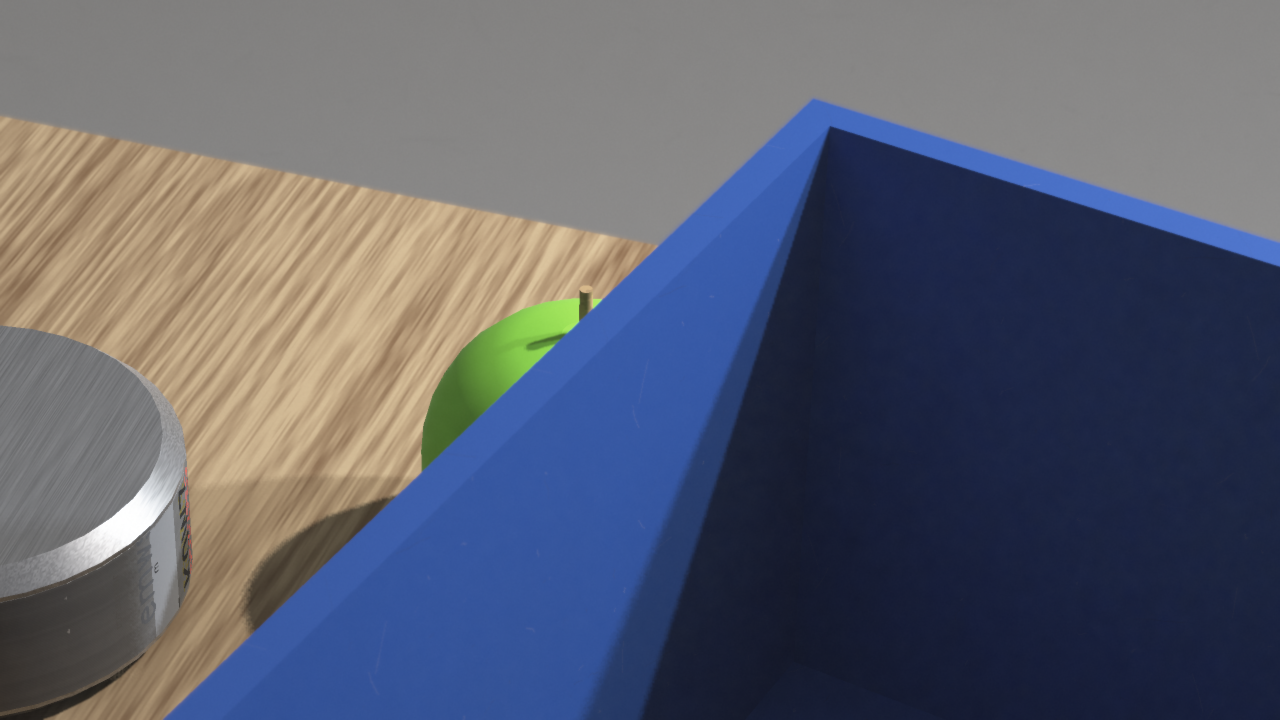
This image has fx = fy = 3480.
Is it the point at 876,53 or the point at 1021,649 that's farther from the camera?
point at 876,53
is the point at 706,399 more distant from the lens than the point at 415,557
Yes or no?
yes
distance from camera to the point at 127,357, in inches? Leave out the unit.
28.7
